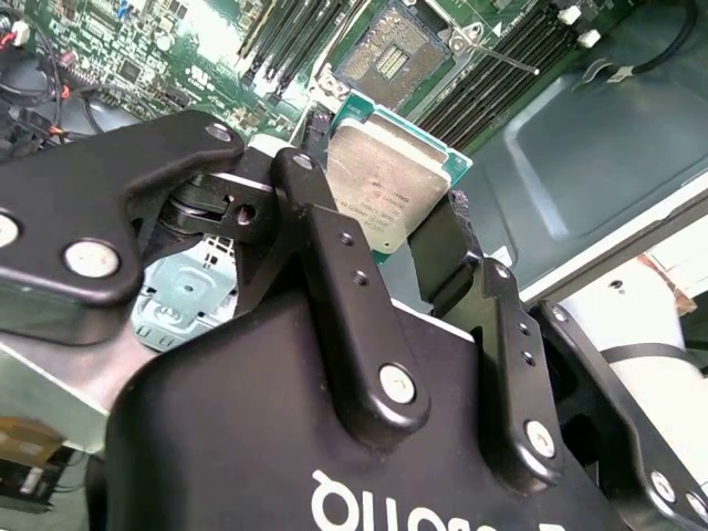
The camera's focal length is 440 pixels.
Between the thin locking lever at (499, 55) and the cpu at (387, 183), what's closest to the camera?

The cpu.

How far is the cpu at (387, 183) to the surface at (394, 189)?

Approx. 4 mm.

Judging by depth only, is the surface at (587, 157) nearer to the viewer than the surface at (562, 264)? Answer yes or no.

No.

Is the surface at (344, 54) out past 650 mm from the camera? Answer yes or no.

No.

